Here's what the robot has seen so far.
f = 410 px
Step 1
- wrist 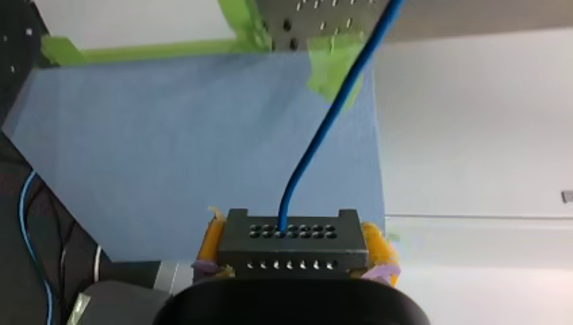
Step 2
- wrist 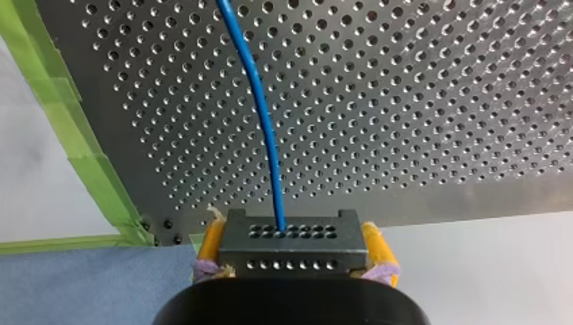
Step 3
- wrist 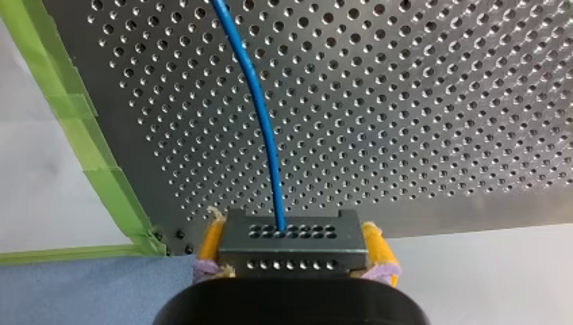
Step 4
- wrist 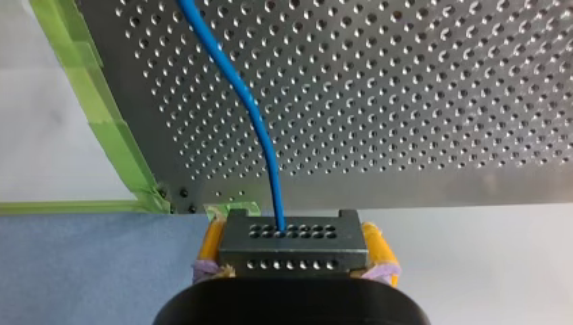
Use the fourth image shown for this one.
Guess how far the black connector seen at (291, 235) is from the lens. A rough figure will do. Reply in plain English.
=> Depth: 117mm.
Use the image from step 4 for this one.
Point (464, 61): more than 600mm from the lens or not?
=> no
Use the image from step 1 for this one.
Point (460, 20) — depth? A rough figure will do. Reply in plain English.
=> Maybe 450mm.
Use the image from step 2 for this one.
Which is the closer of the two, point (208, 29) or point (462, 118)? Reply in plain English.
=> Point (208, 29) is the nearer one.
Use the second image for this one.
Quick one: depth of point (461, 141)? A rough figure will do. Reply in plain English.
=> I'd estimate 406mm.
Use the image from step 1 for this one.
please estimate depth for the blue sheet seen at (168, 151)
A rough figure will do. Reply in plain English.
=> Roughly 734mm from the viewpoint.
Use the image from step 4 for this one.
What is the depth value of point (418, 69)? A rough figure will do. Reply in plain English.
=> 360mm, roughly.
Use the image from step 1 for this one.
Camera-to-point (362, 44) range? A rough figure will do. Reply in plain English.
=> Somewhere near 496mm.
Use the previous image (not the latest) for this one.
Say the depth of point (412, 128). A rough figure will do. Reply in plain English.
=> It's about 392mm away.
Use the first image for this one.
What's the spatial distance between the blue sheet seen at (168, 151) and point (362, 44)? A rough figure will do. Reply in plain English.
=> Just about 406mm.
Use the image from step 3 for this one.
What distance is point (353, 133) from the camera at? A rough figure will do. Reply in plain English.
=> 399mm, roughly.
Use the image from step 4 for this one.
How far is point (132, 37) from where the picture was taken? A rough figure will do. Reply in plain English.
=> Estimated at 364mm.
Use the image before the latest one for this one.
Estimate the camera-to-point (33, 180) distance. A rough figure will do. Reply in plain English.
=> Point (33, 180) sits about 461mm away.
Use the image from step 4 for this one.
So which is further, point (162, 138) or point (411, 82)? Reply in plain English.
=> Point (162, 138) sits farther back.
